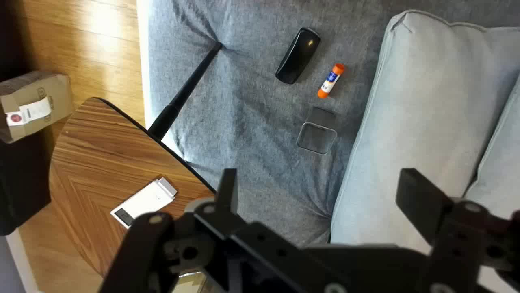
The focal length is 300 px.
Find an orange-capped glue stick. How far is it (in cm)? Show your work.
Pixel: (338, 69)
Endpoints: (320, 97), (341, 63)
Size in pixels = sqrt((341 - 320)^2 + (97 - 63)^2) = 40 px
True size ≈ 10.5 cm
Distance = focal length * true size / size in pixels = 300 * 10.5 / 40 = 78.8 cm
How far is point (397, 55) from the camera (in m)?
0.649
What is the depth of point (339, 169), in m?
0.958
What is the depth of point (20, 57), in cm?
146.3
